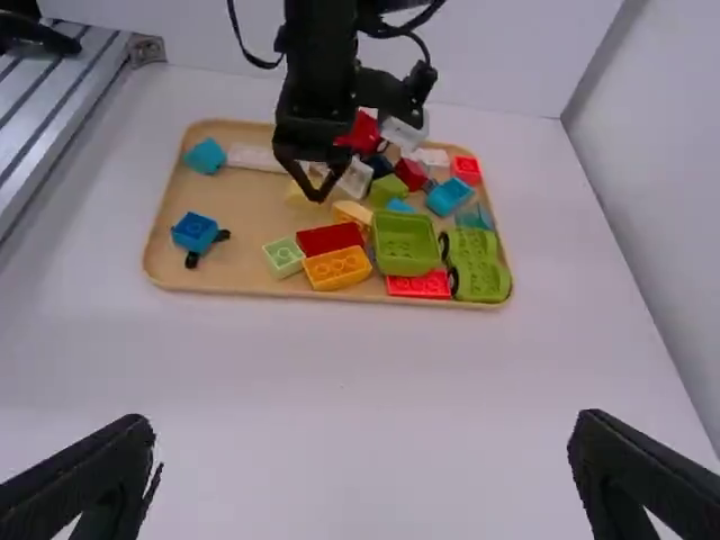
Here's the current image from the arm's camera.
**If I widen the canvas only on the side where the light green block at (284,255) lies relative to the gripper, do I extend the right or left edge?**
left

**Which way, right or left, should the robot turn its wrist to bring the wooden tray at (241,197) to the middle of the picture?**
left

**Someone directly in front of the camera, looking back at it, wants to face the wooden tray at (241,197). Should they turn right or left?**
right

